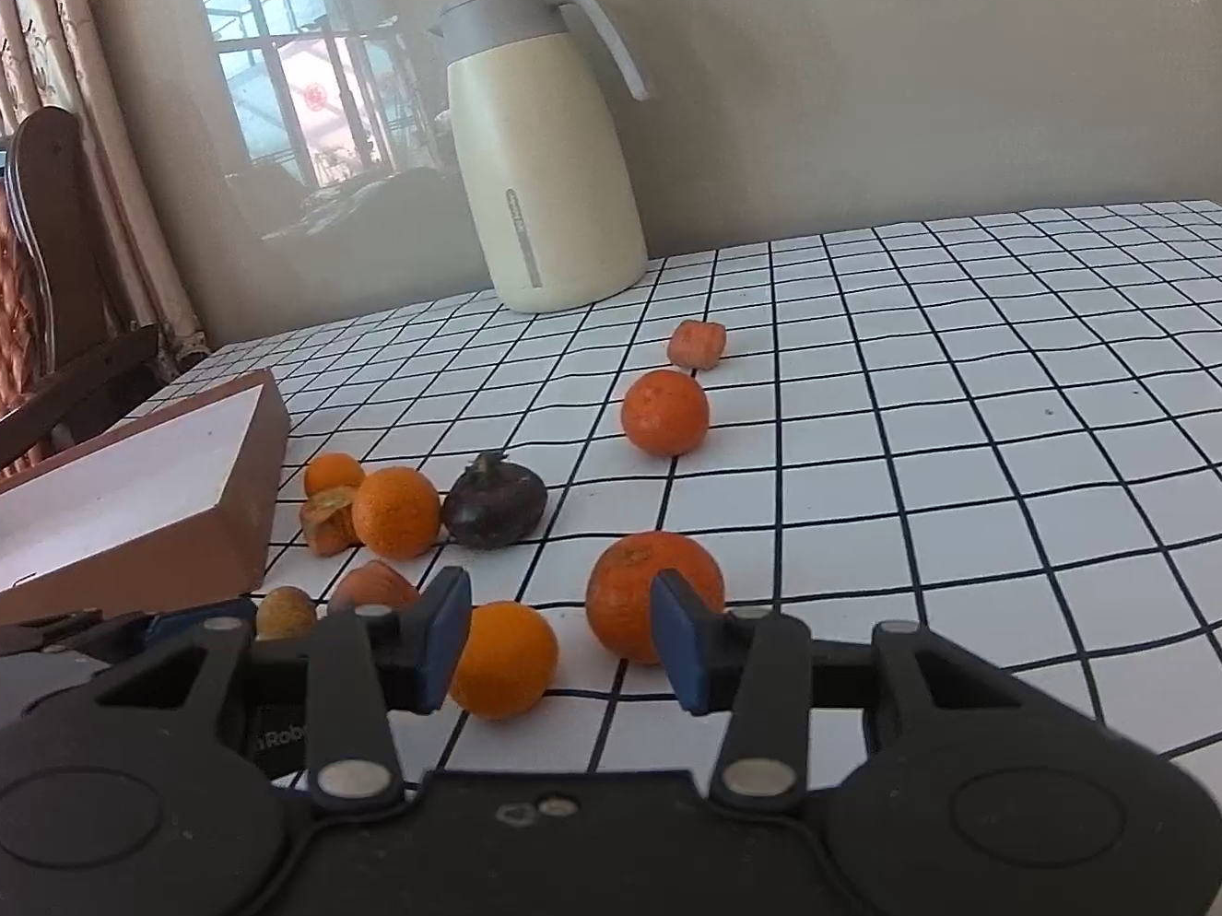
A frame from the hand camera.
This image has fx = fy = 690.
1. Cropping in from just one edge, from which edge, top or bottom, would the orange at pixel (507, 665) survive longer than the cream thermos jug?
top
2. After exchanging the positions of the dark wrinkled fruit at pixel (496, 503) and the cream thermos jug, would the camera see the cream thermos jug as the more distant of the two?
no
